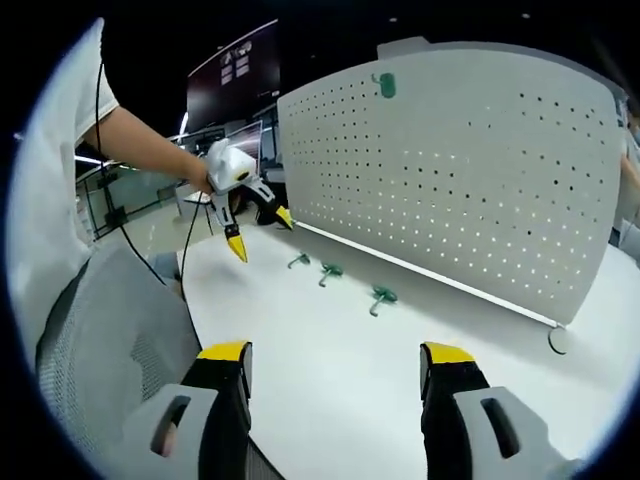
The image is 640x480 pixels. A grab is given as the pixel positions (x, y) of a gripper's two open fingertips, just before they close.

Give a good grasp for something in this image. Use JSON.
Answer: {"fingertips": [[328, 280], [341, 264]]}

